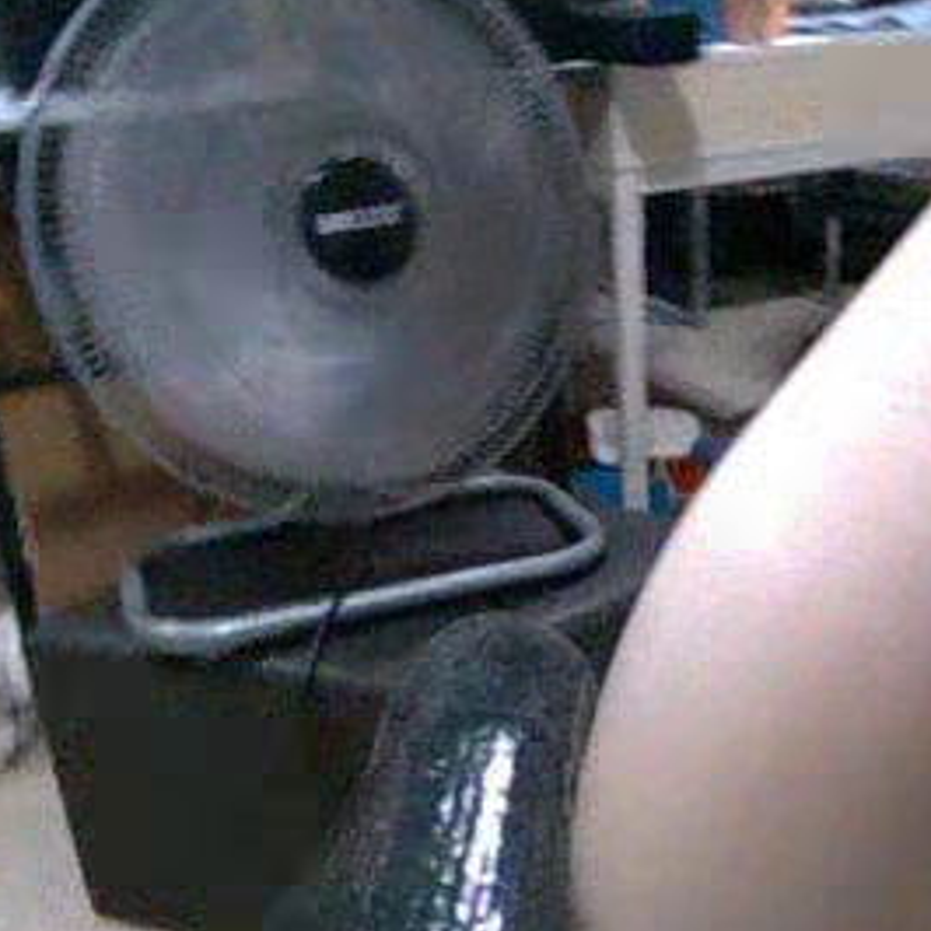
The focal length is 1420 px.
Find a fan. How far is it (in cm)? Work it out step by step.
Position in the image: (299, 194)
Edges: (48, 323), (578, 208)
Span in the image = √((578 - 48)² + (323 - 208)²) = 542 px
Real span ≈ 39.4 cm
Depth = focal length × real span / span in the image = 1420 × 39.4 / 542 = 103.2 cm
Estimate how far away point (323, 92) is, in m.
0.983
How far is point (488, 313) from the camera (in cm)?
106.3
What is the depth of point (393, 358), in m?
1.036
